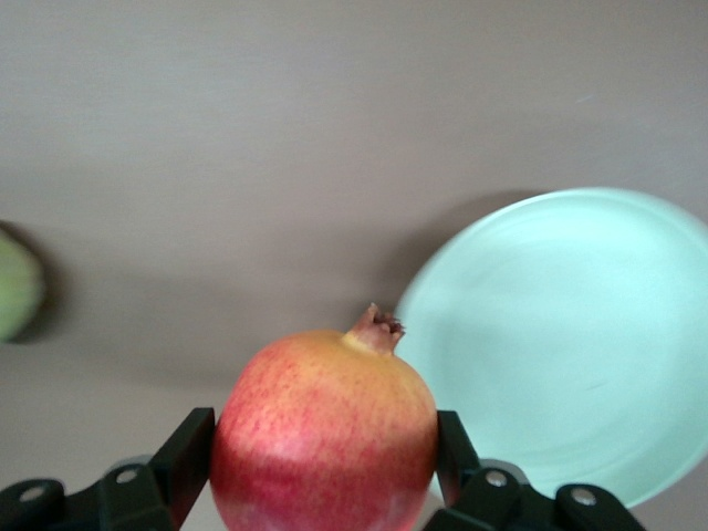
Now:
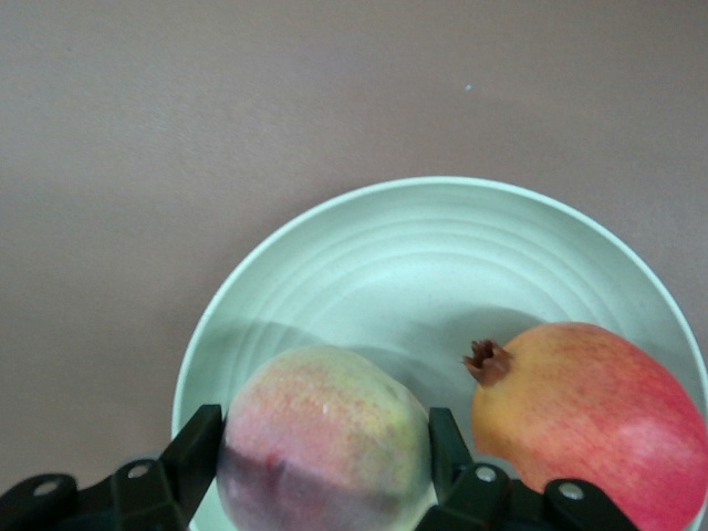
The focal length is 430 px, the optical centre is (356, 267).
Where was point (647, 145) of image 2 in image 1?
out of view
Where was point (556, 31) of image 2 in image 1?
[654, 45]
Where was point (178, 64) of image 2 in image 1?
[369, 97]
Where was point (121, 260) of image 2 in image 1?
[337, 252]
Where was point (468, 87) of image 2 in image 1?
[589, 96]
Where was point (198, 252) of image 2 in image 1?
[396, 240]
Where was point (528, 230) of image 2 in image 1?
[639, 199]
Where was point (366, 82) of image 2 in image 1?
[514, 98]
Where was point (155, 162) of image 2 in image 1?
[357, 175]
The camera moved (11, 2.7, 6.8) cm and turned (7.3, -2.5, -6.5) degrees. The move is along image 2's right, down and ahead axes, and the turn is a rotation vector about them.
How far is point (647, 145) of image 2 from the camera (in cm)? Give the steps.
In image 1: out of view, so can't triangulate
Estimated depth ≈ 18.9 cm
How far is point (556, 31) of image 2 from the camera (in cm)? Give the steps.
In image 1: (654, 45)
Lens distortion: small
Corrected for the turn = (654, 45) rotated by (-7.3, 2.5, 6.5) degrees = (686, 139)
Disparity in x = 686 - 556 = 130 px
Pixels from centre = 686 - 356 = 330 px
Depth = (focal length · move right - pixels from centre · move ahead) / disparity = (430 · 11 - 330 · 6.8) / 130 = (4730 - 2244) / 130 = 2486 / 130 = 19.1 cm
